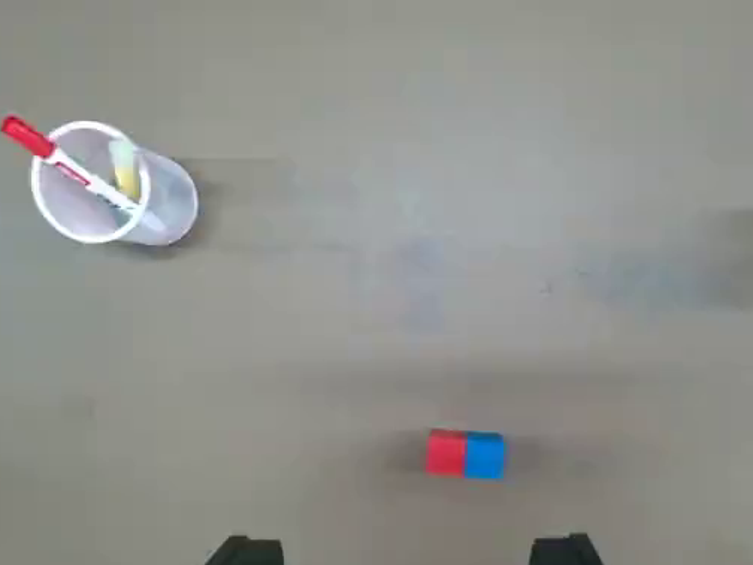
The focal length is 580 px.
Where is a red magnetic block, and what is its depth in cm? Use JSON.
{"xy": [445, 444], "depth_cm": 52.0}
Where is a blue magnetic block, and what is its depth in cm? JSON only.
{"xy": [484, 447], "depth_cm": 52.3}
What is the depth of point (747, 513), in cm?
56.6
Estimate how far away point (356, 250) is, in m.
0.532
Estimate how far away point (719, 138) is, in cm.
51.4
